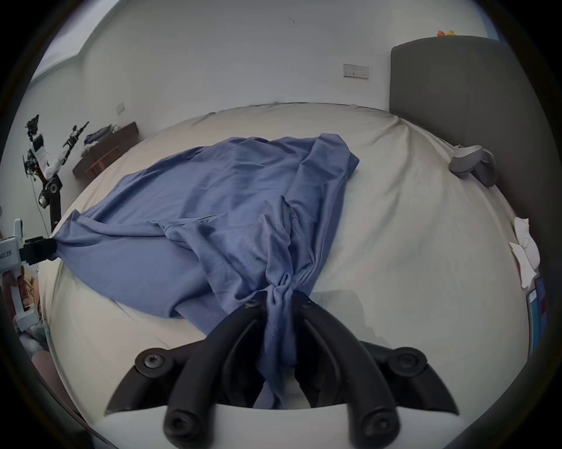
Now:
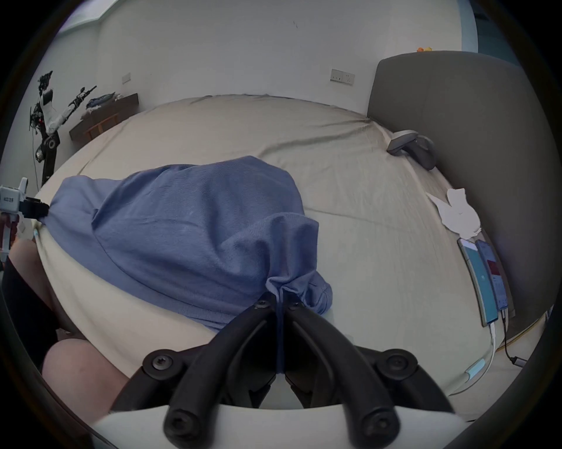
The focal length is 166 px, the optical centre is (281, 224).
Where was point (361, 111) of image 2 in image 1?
[383, 107]
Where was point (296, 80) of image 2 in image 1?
[306, 82]
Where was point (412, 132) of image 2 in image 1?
[479, 148]
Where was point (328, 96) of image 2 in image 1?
[344, 94]
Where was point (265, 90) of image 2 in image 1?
[273, 97]
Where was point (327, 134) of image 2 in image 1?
[391, 160]
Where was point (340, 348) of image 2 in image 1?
on the gripper
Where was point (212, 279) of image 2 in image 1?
moved
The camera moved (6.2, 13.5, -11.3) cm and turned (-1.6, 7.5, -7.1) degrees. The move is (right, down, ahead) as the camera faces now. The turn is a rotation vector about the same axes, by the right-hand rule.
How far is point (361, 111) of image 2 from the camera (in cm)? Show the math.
Match in image 1: (383, 107)
Lens distortion: too large to triangulate
Depth ≈ 100.7 cm
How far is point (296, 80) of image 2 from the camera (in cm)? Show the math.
Match in image 1: (306, 82)
Lens distortion: too large to triangulate
Depth ≈ 92.8 cm
